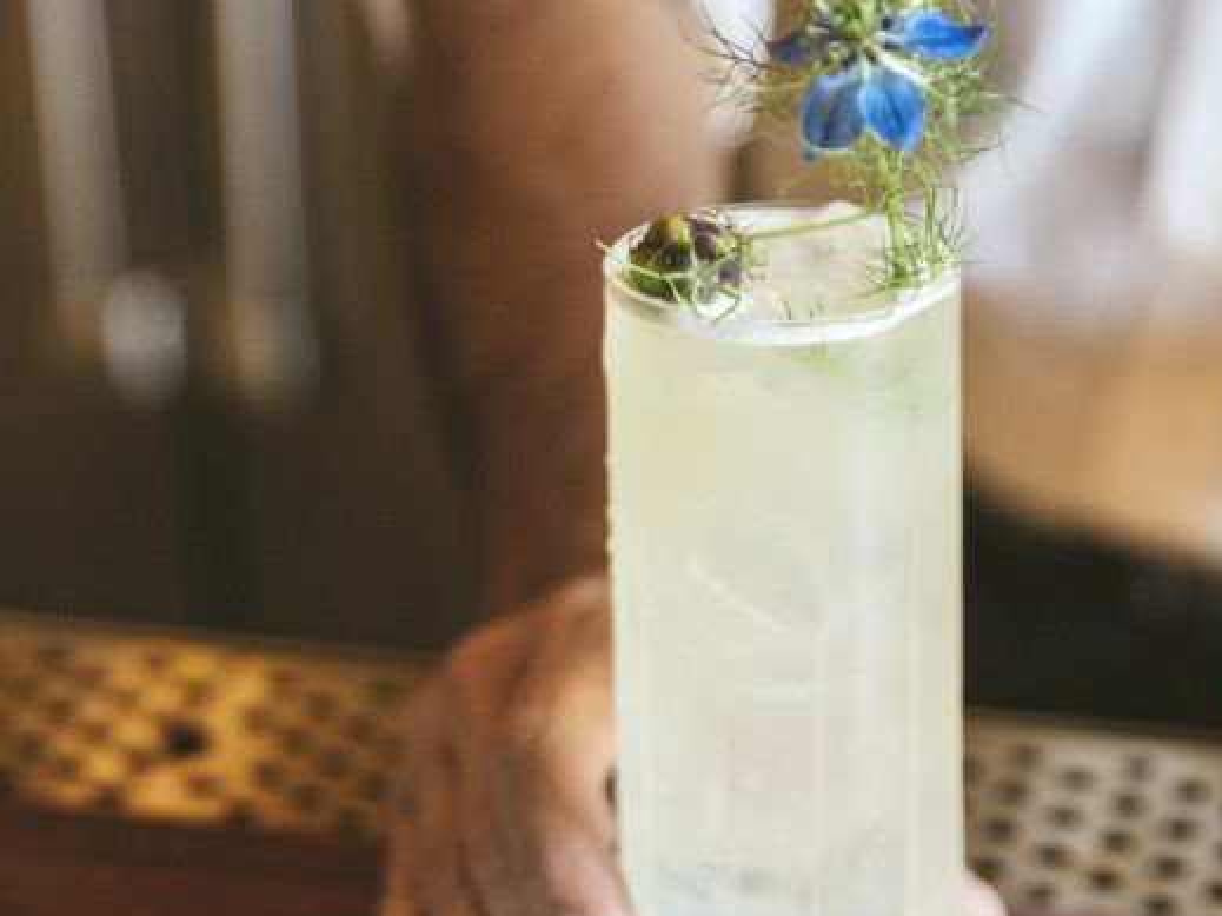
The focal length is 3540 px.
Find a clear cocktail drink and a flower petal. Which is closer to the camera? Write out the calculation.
Clear cocktail drink: at (789, 674), depth ≈ 64.2 cm
Flower petal: at (938, 36), depth ≈ 57.3 cm
Depths: 57.3 < 64.2
Closer: flower petal
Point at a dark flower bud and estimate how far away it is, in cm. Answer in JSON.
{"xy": [686, 260], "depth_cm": 61.1}
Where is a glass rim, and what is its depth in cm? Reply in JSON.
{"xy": [764, 323], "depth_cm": 61.2}
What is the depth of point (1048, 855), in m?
0.815
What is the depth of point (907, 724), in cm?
65.5
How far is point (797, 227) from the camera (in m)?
0.623
